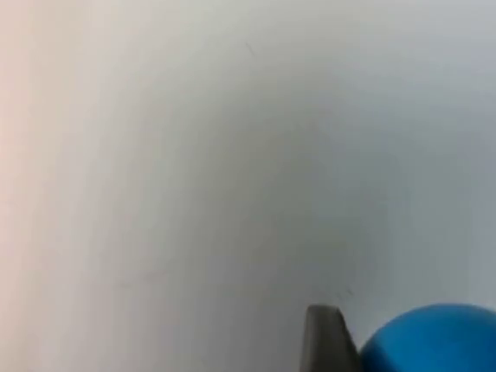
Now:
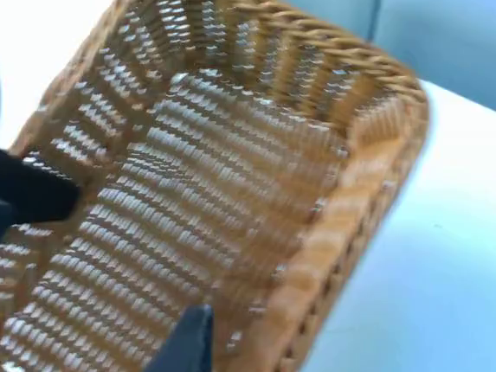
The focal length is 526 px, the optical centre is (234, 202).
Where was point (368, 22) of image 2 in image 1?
out of view
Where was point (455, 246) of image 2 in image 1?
[283, 94]
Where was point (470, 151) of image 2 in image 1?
out of view
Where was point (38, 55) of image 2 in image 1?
out of view
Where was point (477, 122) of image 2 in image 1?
out of view
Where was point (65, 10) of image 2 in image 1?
out of view
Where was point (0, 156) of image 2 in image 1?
moved
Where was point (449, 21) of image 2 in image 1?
out of view
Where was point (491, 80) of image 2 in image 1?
out of view
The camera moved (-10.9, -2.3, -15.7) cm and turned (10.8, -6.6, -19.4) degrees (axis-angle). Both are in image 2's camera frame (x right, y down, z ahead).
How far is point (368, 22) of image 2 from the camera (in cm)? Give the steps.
Match in image 1: out of view, so can't triangulate
Depth by eye ≈ 49.0 cm
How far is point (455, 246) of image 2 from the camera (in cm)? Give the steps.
Match in image 1: (283, 94)
Lens distortion: small
With the camera's turn undone = (283, 94) rotated by (-10.8, 6.6, 19.4) degrees = (360, 224)
Shift in x = 360 − 455 = -95 px
Pixels from centre = 360 − 234 = 126 px
Depth = (focal length × move right − pixels from centre × move ahead) ÷ shift = (526 × (-10.9) − 126 × (-15.7)) ÷ (-95) = (-5733.4 − (-1978.2)) ÷ (-95) = -3755.2 ÷ (-95) = 39.5 cm
